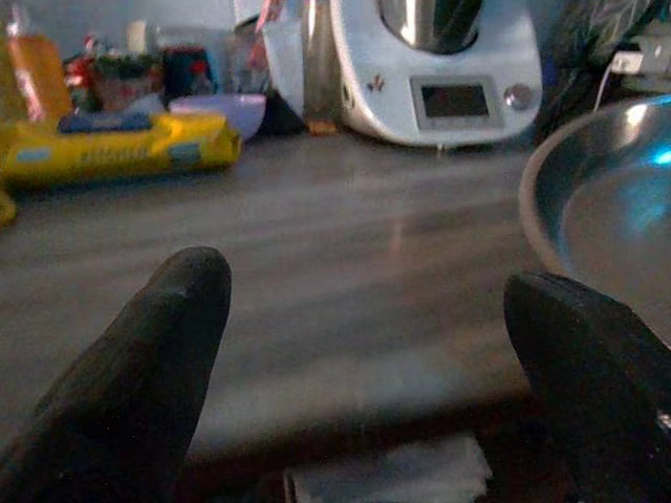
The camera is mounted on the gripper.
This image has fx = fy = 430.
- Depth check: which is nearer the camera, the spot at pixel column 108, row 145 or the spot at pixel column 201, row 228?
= spot at pixel column 201, row 228
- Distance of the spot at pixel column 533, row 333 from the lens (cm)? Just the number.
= 9.0
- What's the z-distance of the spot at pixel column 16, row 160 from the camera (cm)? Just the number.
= 39.7
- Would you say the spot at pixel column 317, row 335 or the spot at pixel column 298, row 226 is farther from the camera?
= spot at pixel column 298, row 226
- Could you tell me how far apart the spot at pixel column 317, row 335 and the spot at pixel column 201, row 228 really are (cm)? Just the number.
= 16.9
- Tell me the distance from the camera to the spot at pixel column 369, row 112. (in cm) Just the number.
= 53.9
